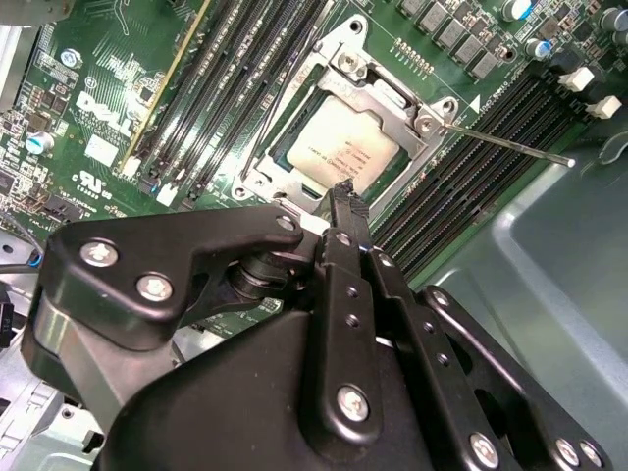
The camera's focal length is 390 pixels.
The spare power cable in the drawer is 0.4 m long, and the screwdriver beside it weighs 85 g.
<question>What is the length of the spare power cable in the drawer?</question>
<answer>0.4 m</answer>
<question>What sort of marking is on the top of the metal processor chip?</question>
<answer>Small lines of printed text</answer>
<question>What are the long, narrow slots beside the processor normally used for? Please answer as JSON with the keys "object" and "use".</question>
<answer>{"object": "memory slots", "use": "holding RAM modules"}</answer>
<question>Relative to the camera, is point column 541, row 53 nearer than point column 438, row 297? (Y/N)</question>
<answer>N</answer>
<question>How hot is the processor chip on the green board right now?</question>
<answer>Can't tell from the photo.</answer>
